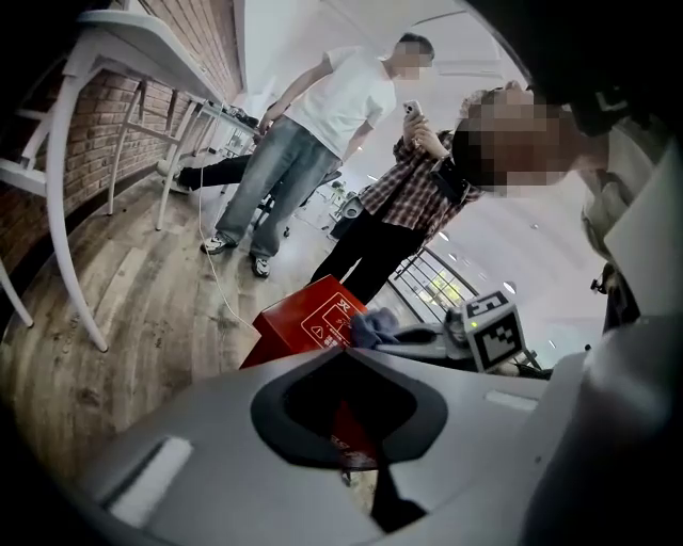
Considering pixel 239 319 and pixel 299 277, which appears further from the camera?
pixel 299 277

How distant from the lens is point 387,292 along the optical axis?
2.530 m

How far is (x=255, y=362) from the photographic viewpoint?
204mm

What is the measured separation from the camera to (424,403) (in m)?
0.044

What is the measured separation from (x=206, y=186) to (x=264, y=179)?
2.553 ft

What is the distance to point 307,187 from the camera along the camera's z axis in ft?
2.695

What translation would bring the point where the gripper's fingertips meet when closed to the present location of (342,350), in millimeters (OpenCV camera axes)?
(-7, 0, -10)

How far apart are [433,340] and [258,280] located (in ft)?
3.256

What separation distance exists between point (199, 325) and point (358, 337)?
0.679 meters

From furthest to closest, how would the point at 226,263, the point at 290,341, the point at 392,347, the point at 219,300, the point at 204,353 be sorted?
the point at 226,263 > the point at 219,300 > the point at 204,353 > the point at 392,347 > the point at 290,341

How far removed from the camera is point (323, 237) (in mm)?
2605

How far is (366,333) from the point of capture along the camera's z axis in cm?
22.1

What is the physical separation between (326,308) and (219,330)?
615 millimetres

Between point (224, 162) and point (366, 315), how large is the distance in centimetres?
152.5

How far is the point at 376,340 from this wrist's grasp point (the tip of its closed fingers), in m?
0.122

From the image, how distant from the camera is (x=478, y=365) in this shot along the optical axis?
0.124 meters

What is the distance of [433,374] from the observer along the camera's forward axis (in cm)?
6.0

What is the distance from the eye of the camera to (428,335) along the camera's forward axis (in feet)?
0.708

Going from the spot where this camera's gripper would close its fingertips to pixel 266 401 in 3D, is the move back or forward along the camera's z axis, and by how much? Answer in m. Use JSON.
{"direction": "back", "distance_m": 0.063}

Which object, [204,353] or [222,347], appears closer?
[204,353]

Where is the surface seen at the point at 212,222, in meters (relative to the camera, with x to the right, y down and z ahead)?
(-0.992, -0.377, 1.037)

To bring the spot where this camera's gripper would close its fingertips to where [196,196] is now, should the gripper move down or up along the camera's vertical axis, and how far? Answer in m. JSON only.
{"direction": "up", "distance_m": 0.730}

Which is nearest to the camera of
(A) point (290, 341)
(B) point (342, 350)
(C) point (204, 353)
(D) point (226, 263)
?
(B) point (342, 350)

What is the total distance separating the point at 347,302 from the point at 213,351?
0.590m

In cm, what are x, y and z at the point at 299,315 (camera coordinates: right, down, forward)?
(-5.4, 5.9, 20.6)

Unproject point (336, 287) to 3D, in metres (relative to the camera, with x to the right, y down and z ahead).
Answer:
(-0.007, 0.033, 0.315)
